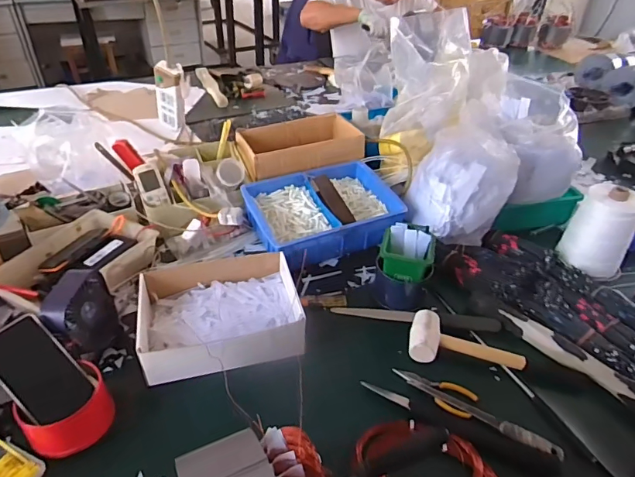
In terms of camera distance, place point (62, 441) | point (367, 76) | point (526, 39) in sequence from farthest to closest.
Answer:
point (526, 39), point (367, 76), point (62, 441)

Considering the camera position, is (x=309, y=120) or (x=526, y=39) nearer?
(x=309, y=120)

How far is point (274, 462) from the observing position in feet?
1.298

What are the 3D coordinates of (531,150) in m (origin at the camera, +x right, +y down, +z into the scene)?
(0.420, -0.172, 0.879)

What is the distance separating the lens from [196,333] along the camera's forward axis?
68.5 centimetres

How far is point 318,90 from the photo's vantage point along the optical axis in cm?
165.3

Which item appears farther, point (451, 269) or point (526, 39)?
point (526, 39)

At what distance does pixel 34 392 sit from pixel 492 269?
751mm

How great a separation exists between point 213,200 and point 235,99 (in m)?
0.737

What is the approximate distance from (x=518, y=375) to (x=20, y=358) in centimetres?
69.3

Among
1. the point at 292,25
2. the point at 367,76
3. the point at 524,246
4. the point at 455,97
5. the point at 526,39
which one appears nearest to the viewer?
the point at 524,246

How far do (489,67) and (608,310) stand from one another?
700 mm

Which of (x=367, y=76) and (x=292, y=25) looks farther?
(x=292, y=25)

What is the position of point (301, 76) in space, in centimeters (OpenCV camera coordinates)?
(-6.1, -62.1, 171.6)

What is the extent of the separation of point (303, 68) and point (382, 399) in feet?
5.069

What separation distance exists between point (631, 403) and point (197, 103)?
54.64 inches

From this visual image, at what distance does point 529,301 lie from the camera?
78.7 cm

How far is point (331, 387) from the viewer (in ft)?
2.153

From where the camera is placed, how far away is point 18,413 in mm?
547

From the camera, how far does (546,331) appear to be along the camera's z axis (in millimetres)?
719

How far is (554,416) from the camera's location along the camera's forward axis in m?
0.632

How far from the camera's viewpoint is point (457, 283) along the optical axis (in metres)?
0.838

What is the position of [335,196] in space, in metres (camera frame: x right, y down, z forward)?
(0.036, -0.083, 0.886)
